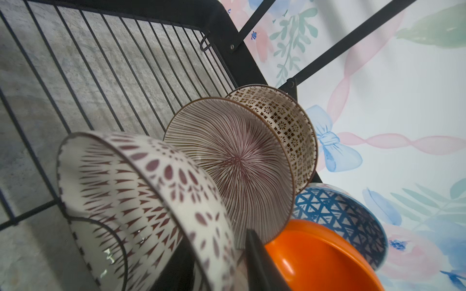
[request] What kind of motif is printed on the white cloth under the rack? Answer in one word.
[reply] Floral
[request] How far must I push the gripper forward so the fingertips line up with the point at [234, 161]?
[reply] 8 centimeters
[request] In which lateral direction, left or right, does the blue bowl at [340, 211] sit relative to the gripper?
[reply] right
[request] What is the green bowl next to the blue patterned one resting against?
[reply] That bowl is orange, not green.
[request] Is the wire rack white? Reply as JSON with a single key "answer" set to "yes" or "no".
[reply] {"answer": "no"}
